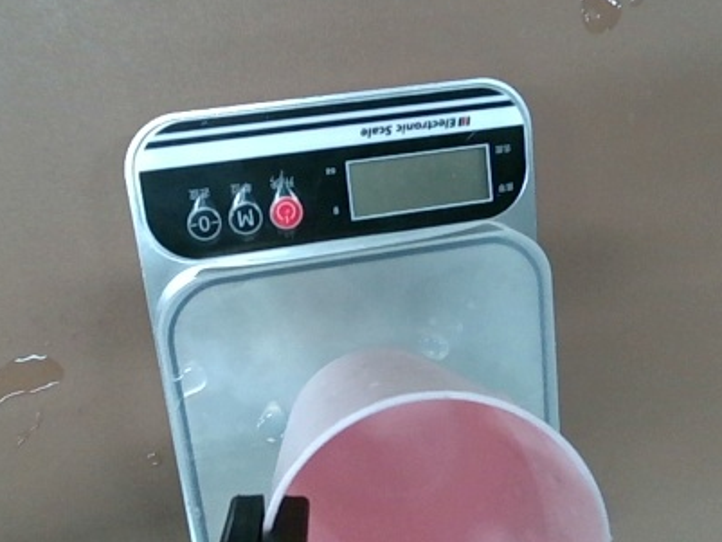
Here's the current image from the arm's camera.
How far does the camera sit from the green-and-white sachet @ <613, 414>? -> I don't see a green-and-white sachet.
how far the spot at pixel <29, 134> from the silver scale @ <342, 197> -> about 11.4 cm
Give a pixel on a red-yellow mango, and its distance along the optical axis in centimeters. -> I can't spot any red-yellow mango.
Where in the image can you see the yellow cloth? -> I don't see any yellow cloth in this image.
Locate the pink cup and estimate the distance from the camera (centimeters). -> <451, 494>, 22.3 cm
